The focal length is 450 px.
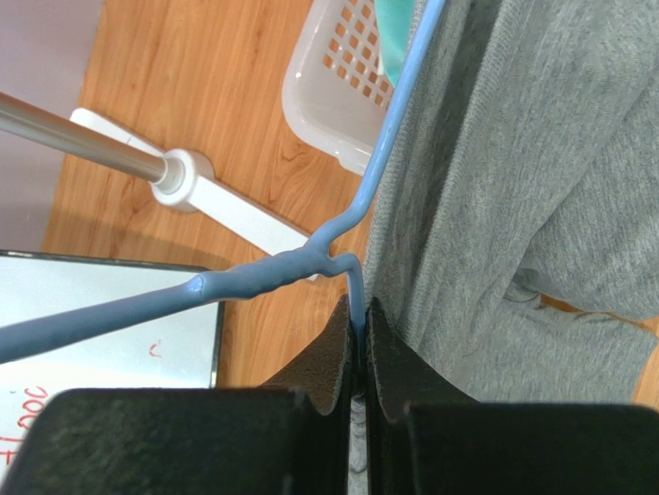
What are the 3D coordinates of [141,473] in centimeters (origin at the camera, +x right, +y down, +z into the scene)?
(-1.3, 1.5, 3.1)

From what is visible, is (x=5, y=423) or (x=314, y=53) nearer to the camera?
(x=314, y=53)

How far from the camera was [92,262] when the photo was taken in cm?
38.7

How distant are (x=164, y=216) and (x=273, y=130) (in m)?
0.15

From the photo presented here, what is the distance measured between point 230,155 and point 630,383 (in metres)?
0.38

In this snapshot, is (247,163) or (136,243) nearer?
(247,163)

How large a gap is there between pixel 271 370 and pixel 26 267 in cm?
21.7

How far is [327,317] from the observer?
372 millimetres

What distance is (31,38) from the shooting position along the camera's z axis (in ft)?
1.71

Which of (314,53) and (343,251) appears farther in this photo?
(343,251)

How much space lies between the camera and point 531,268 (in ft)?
0.62

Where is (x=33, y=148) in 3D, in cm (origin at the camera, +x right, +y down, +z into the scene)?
(-34.7, -11.6, 55.1)

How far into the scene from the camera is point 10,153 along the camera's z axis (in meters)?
0.53

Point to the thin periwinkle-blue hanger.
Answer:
(228, 281)

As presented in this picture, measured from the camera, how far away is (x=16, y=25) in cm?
50.6

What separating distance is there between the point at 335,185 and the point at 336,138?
0.12 m

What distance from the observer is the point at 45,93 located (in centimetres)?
54.5

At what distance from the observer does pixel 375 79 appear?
1.045 feet
